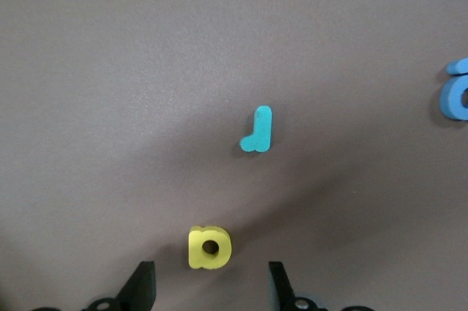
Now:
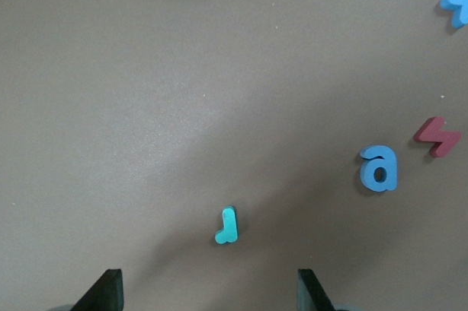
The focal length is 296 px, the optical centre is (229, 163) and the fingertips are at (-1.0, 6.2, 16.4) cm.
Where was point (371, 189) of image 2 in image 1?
[452, 117]
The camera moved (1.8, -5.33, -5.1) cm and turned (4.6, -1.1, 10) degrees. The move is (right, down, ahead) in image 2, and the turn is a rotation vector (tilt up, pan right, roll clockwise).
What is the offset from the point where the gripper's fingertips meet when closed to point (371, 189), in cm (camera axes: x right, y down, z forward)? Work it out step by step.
In image 1: (452, 117)
Lens distortion: small
Without the rotation = (452, 117) rotated by (-4.6, 1.1, -10) degrees = (448, 102)
Disparity in y = 102 - 189 = -87 px
Pixels from centre = 102 - 163 = -61 px
Depth = (focal length × move down - pixels from centre × move ahead) / disparity = (296 × (-5.33) - (-61) × (-5.1)) / (-87) = (-1577.68 - 311.1) / (-87) = -1888.78 / (-87) = 21.7 cm
Right of the camera = (x - centre x) × depth / focal length = (371 - 229) × 21.7 / 296 = 10.4 cm
Down from the camera = (y - centre y) × depth / focal length = (189 - 163) × 21.7 / 296 = 1.9 cm
Offset = (right, down, depth) - fingertips = (10.4, 1.9, 21.7) - (-1.0, 6.2, 16.4) = (11.4, -4.3, 5.3) cm
Between the fingers? no
